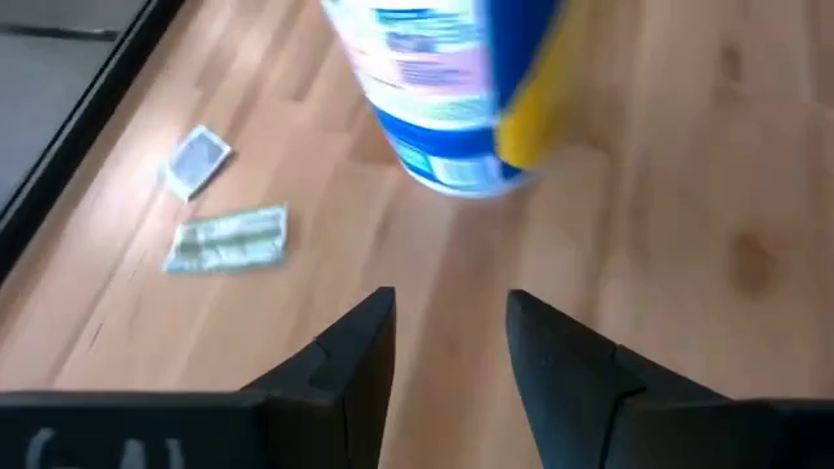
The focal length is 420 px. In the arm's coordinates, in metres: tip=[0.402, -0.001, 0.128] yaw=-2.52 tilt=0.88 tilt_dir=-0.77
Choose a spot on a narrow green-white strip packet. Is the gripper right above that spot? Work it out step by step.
Narrow green-white strip packet: pixel (236, 241)
Spot straight below the gripper: (491, 397)
Gap right in the image ≈ -0.173 m
Gap up in the image ≈ 0.109 m
Image right, in the arm's axes = (cos(yaw), sin(yaw)) = (cos(-2.52), sin(-2.52)) = (-0.813, -0.582)
Image up, in the arm's axes = (-sin(yaw), cos(yaw)) = (0.582, -0.813)
Move = gap right × image right + gap up × image up = -0.173 × (-0.813, -0.582) + 0.109 × (0.582, -0.813) = (0.204, 0.012) m
Goal = tip + move = (0.402, -0.001) + (0.204, 0.012) = (0.606, 0.011) m
Length of the move = √(0.204² + 0.012²) = 0.204 m
Lined up (within 0.02 m)? 0.204 ≥ 0.02, so no
